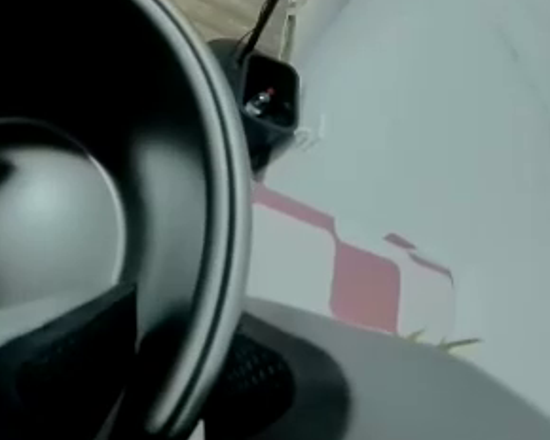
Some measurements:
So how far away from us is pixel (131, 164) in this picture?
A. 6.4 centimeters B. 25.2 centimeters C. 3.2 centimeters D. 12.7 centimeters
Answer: D.
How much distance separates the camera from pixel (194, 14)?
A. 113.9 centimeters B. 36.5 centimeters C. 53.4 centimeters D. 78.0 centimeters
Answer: A.
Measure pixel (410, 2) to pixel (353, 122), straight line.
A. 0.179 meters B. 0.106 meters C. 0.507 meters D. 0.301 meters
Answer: D.
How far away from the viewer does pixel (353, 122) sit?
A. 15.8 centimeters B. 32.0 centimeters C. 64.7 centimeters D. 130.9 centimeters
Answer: C.
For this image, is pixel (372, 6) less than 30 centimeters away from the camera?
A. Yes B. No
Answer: B.
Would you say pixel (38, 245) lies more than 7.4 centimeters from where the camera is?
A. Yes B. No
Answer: A.
